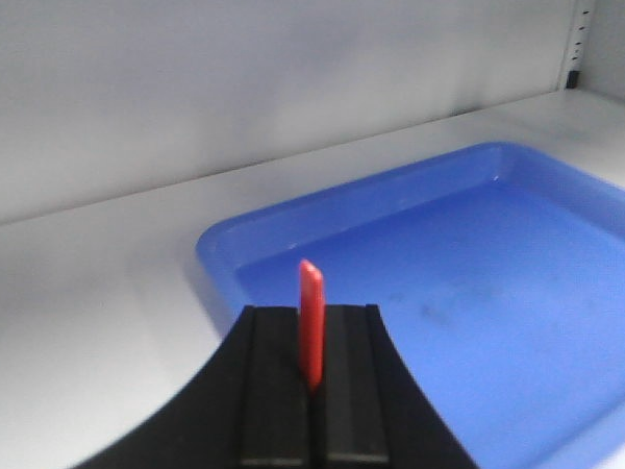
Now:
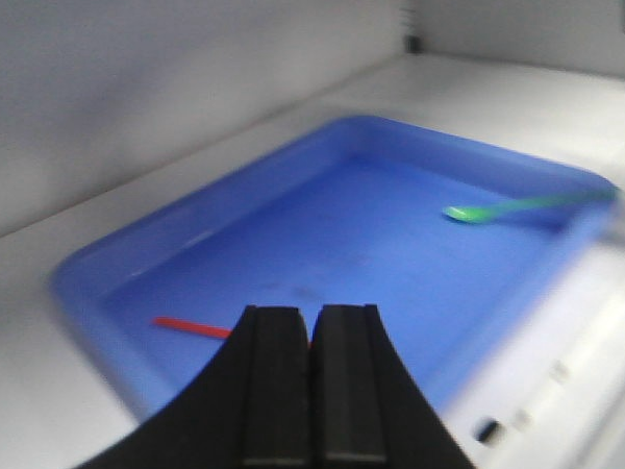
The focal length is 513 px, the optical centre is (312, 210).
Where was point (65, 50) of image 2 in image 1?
[244, 30]
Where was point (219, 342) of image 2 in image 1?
hidden
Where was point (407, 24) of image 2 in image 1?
[577, 59]
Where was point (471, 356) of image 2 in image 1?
[623, 428]
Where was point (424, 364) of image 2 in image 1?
[560, 421]
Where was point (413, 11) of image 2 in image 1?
[582, 45]
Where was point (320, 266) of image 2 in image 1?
[452, 289]
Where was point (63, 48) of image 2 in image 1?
[243, 27]
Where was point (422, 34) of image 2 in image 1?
[586, 71]
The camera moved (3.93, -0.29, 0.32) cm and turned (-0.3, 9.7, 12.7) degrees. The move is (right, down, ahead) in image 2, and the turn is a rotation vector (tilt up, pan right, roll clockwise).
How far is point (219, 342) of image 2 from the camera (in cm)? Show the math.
Same point in image 1: hidden, so can't triangulate
Estimated depth ≈ 31.0 cm
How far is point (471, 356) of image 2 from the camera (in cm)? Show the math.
Same point in image 1: (623, 428)
Lens distortion: small
Without the rotation = (623, 428) rotated by (0.3, -9.7, -12.7) degrees = (550, 348)
Disparity in x = 550 - 471 = 79 px
Pixels from centre = 550 - 312 = 238 px
Depth = (focal length · move right - pixels from centre · move ahead) / disparity = (513 · 3.93 - 238 · 0.32) / 79 = (2016.09 - 76.16) / 79 = 1939.93 / 79 = 24.6 cm
